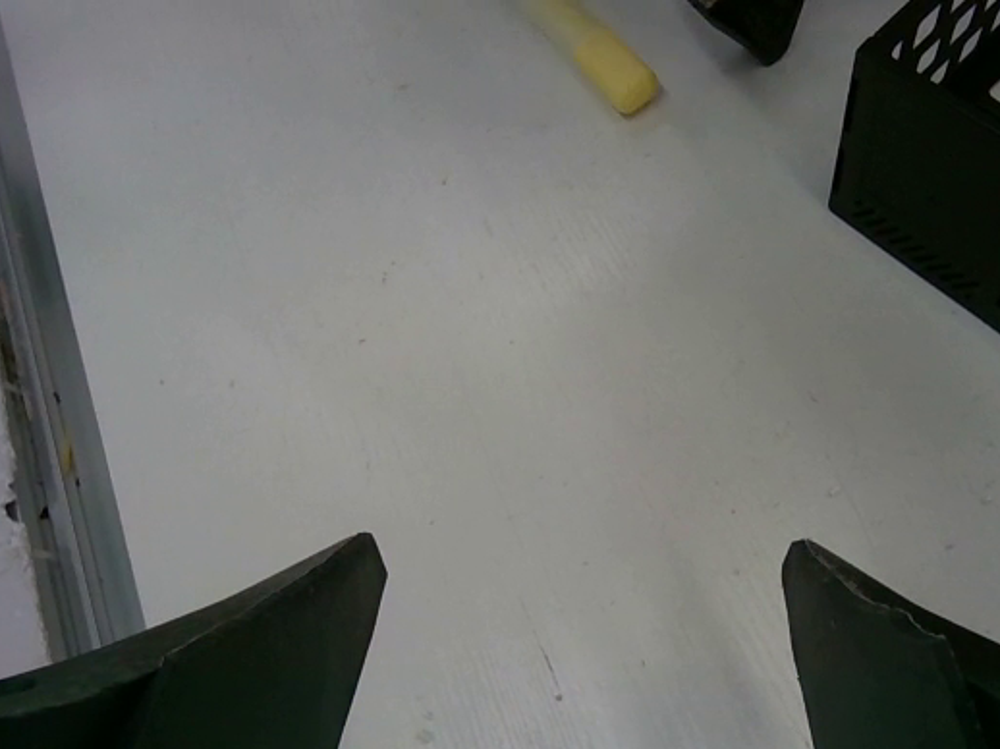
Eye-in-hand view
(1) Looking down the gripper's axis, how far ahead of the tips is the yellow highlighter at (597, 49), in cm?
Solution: around 30.2 centimetres
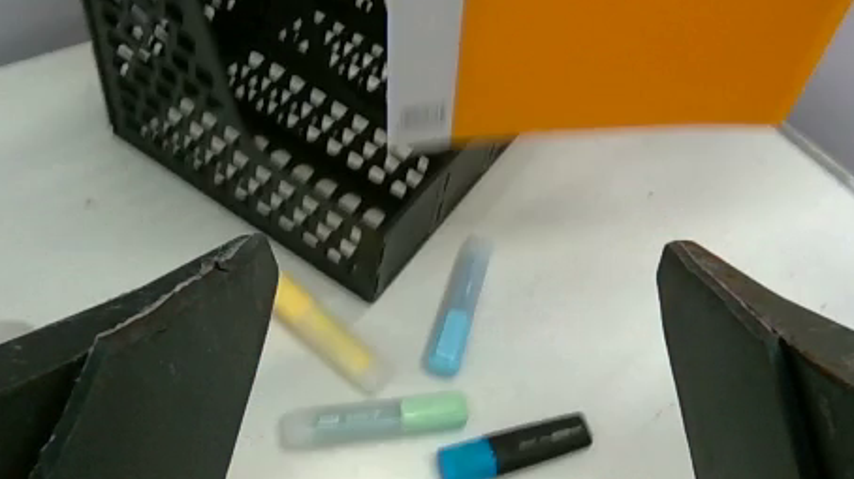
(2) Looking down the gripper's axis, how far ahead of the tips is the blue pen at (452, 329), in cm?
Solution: around 16.3 centimetres
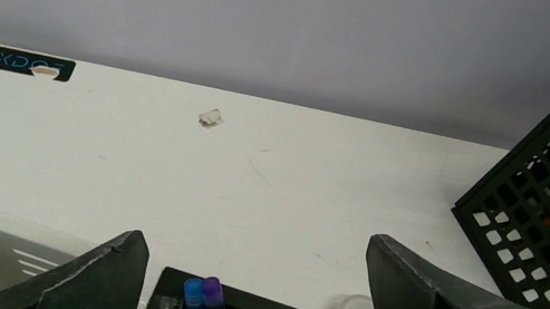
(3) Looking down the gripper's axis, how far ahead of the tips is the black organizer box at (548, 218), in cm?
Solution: around 15.3 centimetres
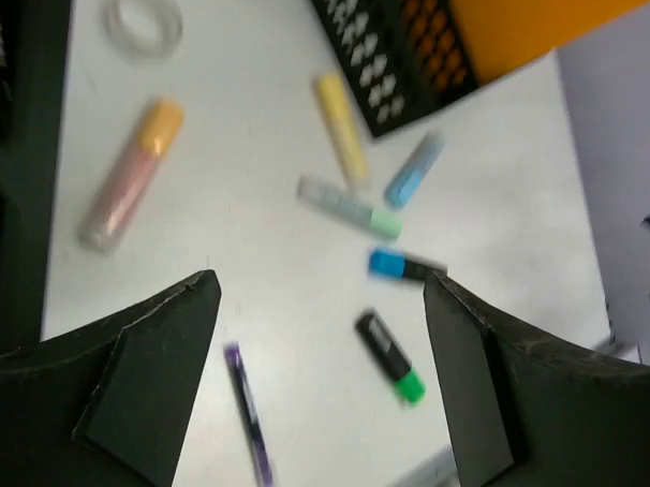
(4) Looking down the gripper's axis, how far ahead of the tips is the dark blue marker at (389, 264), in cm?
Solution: around 16.0 centimetres
